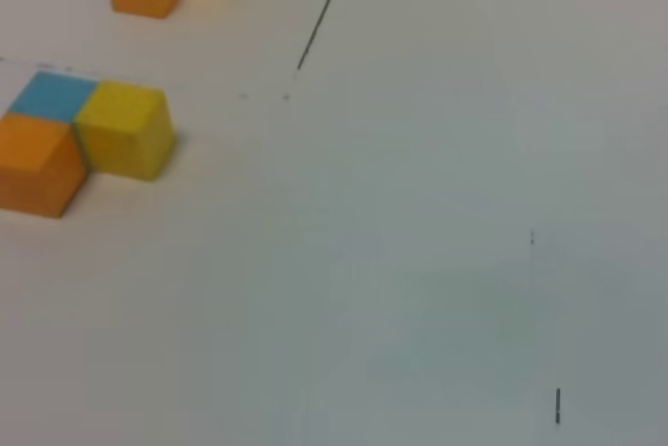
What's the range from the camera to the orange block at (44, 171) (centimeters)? About 45.5cm.
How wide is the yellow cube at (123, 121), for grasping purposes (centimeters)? Best guess: 6.4cm.
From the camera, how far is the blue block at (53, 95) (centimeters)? Its depth is about 48.6cm.
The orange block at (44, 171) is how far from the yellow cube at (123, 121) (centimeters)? Straight line: 5.5cm.
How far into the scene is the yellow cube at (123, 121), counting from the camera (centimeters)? Somewhere near 47.7cm.
